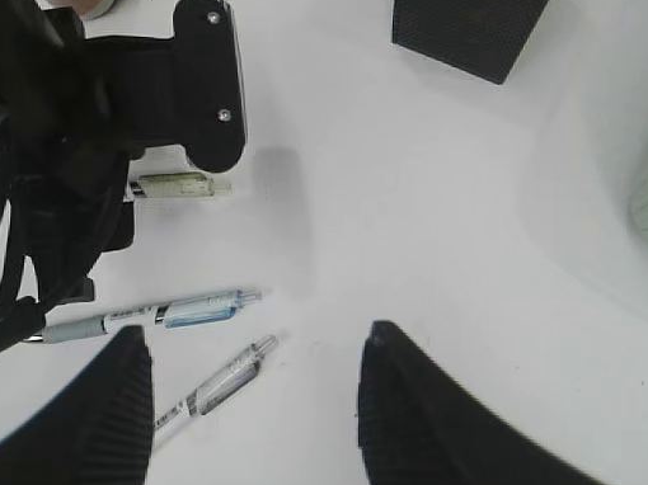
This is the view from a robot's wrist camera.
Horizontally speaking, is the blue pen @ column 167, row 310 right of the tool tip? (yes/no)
No.
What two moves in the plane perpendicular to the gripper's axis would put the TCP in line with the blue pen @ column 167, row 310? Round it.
2 in to the left, 5 in down.
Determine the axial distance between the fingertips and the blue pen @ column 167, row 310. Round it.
8 in.
